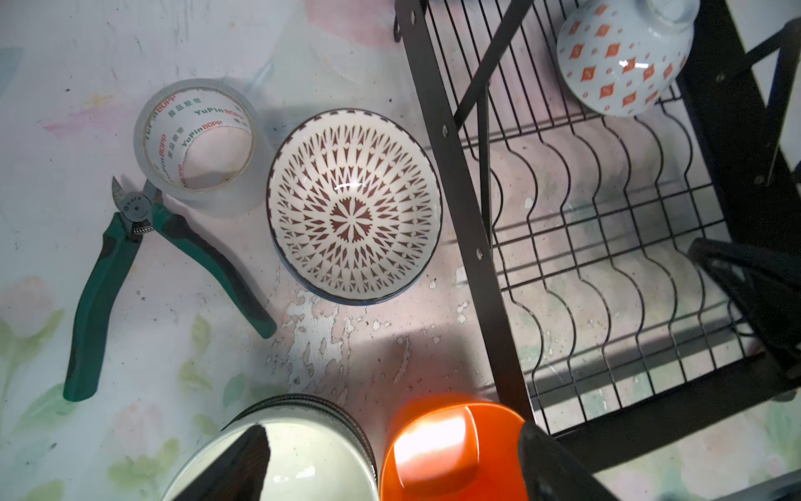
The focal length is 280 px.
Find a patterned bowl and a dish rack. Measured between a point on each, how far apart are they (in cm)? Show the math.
Patterned bowl: pixel (354, 197), depth: about 22.4 cm
Dish rack: pixel (627, 353), depth: about 27.8 cm
Difference across the image: about 29.5 cm
Depth difference = 27.8 - 22.4 = 5.4 cm
Total distance = sqrt(difference across the image^2 + depth difference^2) = sqrt(29.5^2 + 5.4^2) = 30.0 cm
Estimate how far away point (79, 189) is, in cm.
24.6
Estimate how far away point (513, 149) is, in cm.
28.8
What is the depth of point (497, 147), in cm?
28.7
